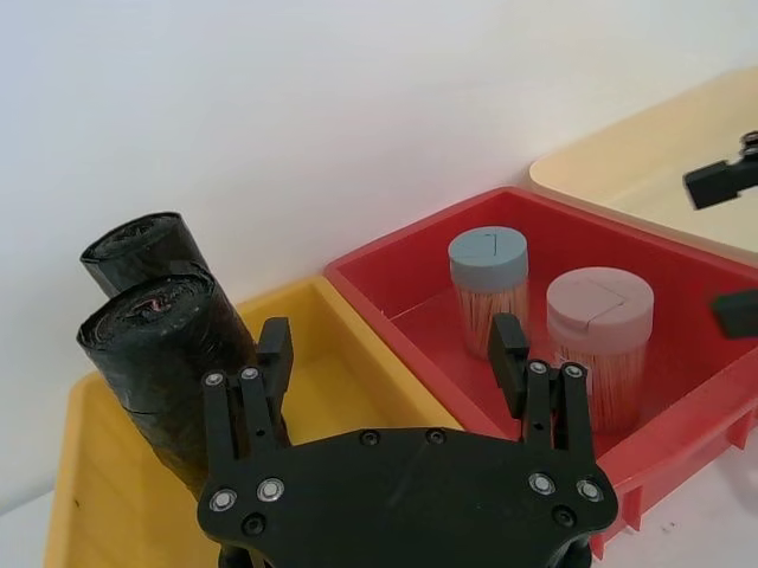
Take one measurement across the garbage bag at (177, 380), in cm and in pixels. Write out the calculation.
Actual size ≈ 4.8 cm
Opposite edges: (129, 414), (248, 333)
Apparent size = sqrt((248 - 129)^2 + (414 - 333)^2) = 144 px
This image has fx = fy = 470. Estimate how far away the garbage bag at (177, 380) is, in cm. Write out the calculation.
Distance from the camera = focal length * actual size / apparent size = 470 * 4.8 / 144 = 15.7 cm
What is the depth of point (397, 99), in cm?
34.2
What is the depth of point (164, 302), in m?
0.159
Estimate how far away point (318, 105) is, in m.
0.317
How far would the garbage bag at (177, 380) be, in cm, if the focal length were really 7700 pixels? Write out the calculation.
Distance from the camera = focal length * actual size / apparent size = 7700 * 4.8 / 144 = 256.7 cm
